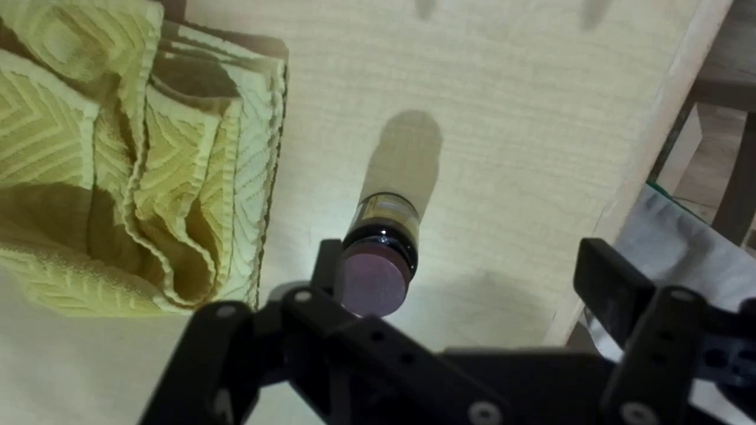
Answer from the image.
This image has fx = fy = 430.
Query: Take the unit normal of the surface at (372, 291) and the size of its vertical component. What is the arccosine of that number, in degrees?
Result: 4 deg.
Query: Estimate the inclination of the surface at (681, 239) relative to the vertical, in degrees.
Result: 0 deg.
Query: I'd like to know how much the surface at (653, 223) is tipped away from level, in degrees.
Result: 75 deg.
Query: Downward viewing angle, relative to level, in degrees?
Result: 69 deg.
